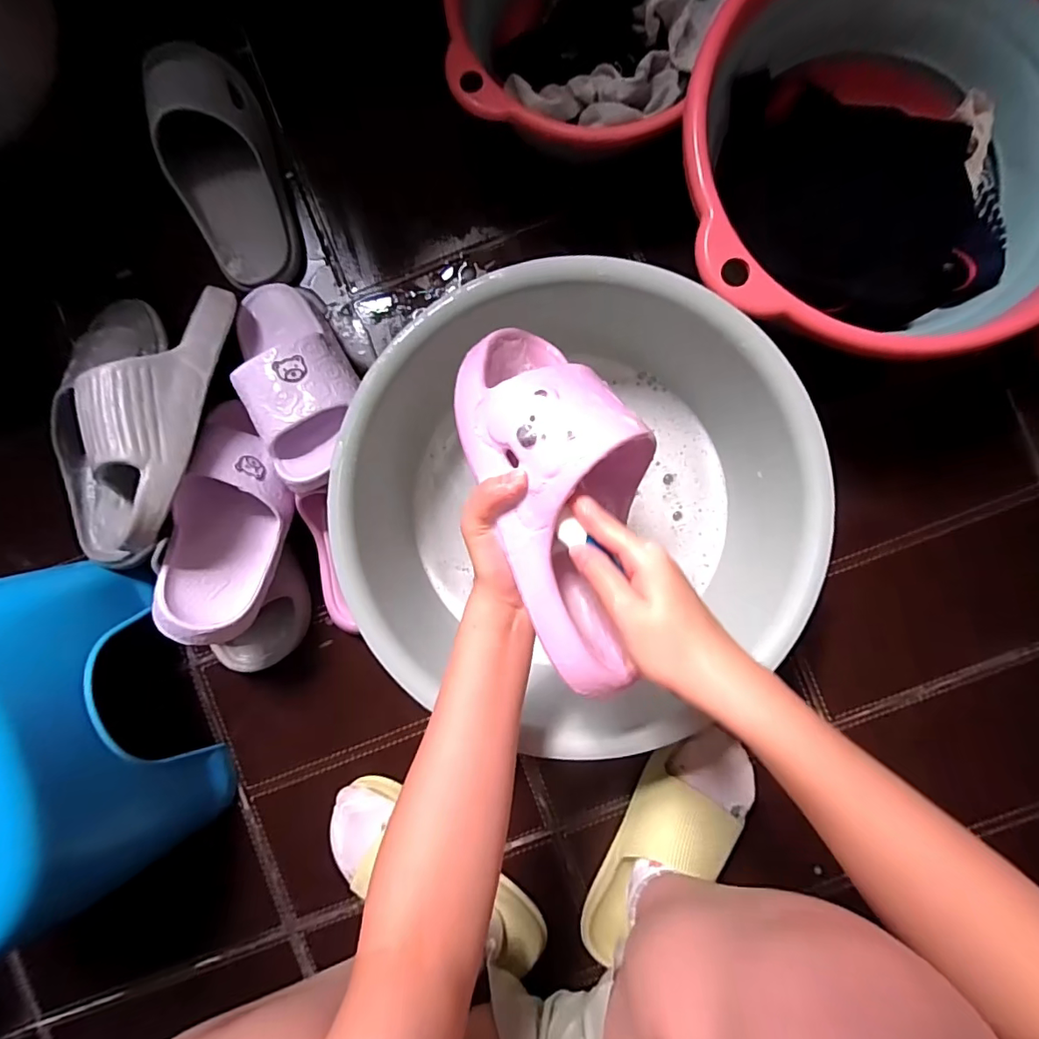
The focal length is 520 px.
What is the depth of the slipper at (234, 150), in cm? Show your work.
Opposite edges: (178, 42), (259, 287)
Physical span across the view ≈ 26.6 cm
Span in pixels = sqrt((259 - 178)^2 + (287 - 42)^2) = 258 px
Depth = focal length * physical span / span in pixels = 520 * 26.6 / 258 = 53.6 cm
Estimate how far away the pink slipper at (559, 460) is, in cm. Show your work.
Opposite edges: (494, 331), (633, 682)
Physical span across the view ≈ 24.9 cm
Span in pixels = sqrt((633 - 494)^2 + (682 - 331)^2) = 378 px
Depth = focal length * physical span / span in pixels = 520 * 24.9 / 378 = 34.3 cm
